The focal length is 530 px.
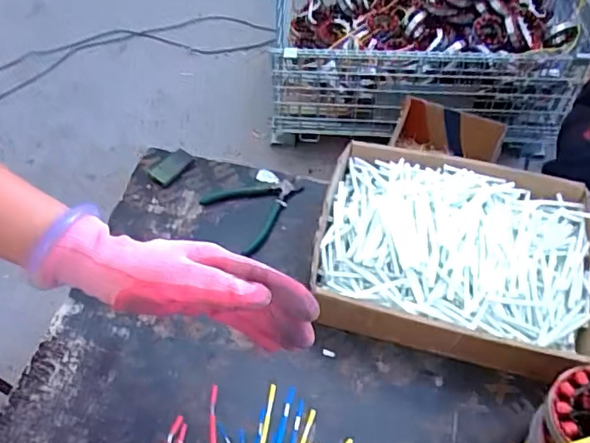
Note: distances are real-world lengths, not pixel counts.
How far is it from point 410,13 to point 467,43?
0.211 m

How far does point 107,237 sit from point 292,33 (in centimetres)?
149.4

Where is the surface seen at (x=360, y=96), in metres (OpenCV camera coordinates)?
(0.172, -0.326, 1.401)

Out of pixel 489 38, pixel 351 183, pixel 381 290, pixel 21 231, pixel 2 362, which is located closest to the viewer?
pixel 21 231

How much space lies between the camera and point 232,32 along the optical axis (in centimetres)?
198.2

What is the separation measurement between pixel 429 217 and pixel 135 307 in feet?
1.300

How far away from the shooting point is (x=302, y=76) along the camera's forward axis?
1.388m

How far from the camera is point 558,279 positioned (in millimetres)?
630

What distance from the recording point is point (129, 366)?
645mm

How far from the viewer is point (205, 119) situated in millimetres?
1791

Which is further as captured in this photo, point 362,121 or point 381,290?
point 362,121

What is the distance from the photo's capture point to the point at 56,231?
0.354m

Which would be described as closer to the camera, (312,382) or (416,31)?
(312,382)

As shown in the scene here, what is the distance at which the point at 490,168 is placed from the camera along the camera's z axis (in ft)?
2.288

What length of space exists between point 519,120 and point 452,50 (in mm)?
289

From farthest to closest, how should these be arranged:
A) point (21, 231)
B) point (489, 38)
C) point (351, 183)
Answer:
point (489, 38) → point (351, 183) → point (21, 231)

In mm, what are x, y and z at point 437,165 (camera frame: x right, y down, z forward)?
(186, -73, 705)

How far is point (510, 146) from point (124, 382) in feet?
4.110

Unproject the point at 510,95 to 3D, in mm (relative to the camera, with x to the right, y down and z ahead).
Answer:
(539, -315, 1360)

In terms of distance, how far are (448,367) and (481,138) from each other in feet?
2.598

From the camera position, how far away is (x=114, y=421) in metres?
0.606

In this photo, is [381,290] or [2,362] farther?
[2,362]

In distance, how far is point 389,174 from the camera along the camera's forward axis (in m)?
0.710
